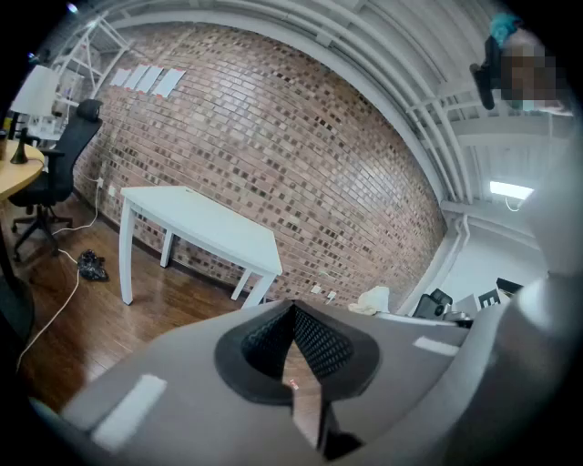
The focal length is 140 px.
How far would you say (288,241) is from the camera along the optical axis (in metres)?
1.204

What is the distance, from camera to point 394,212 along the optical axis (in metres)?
1.387

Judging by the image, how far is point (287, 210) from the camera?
112.4 centimetres

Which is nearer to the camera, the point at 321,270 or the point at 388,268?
the point at 321,270

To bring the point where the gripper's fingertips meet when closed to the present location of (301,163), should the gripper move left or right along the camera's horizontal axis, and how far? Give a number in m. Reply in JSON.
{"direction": "right", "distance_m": 0.079}

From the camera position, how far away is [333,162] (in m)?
1.085

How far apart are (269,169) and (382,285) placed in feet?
6.830

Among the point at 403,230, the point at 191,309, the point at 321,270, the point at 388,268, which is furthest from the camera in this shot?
the point at 388,268

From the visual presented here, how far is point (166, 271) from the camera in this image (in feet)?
3.109

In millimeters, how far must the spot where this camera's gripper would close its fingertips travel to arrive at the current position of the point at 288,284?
1320

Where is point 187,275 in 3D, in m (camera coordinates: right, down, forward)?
(-0.961, 0.409, 1.077)

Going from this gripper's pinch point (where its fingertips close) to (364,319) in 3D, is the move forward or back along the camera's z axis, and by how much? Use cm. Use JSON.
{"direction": "back", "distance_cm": 4.2}

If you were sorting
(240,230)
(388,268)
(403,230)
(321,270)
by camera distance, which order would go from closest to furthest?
(240,230), (321,270), (403,230), (388,268)

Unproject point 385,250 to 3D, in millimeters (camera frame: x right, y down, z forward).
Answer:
(1202, 241, 1518)

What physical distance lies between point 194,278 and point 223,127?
4.321 ft

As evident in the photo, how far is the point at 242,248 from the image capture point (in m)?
0.579

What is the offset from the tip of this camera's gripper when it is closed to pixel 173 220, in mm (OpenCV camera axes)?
(-449, -95, 318)

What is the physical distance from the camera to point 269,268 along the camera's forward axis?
0.567 meters

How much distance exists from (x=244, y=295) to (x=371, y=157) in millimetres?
1849

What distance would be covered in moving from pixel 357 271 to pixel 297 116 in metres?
1.686

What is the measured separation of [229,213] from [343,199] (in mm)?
983

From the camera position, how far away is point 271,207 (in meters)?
1.090

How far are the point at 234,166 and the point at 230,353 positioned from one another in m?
1.123

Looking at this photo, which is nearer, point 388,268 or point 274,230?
point 274,230

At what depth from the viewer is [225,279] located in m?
1.190

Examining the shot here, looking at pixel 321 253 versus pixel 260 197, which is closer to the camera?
pixel 260 197

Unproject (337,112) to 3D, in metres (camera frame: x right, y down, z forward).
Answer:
(0.419, -1.061, 0.955)
